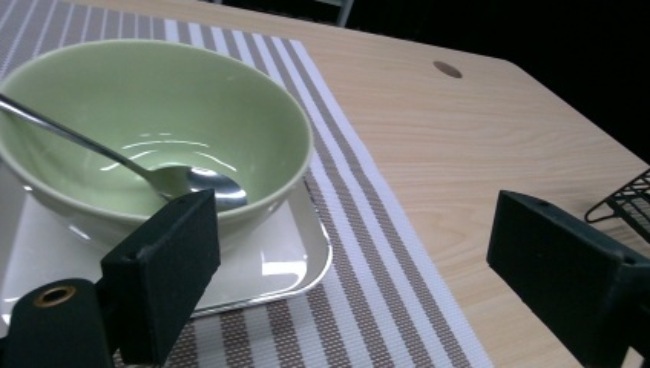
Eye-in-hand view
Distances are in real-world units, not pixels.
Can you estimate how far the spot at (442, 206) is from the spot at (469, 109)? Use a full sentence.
From the spot at (469, 109) to the spot at (442, 206) it is 21.5 cm.

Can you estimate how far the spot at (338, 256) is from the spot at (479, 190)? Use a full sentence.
From the spot at (479, 190) to the spot at (338, 256) it is 17.1 cm.

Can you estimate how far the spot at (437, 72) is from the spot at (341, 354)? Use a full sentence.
From the spot at (341, 354) to the spot at (437, 72) it is 43.3 cm.

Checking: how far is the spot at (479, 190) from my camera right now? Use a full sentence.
From the lens, the spot at (479, 190) is about 30.3 cm away.

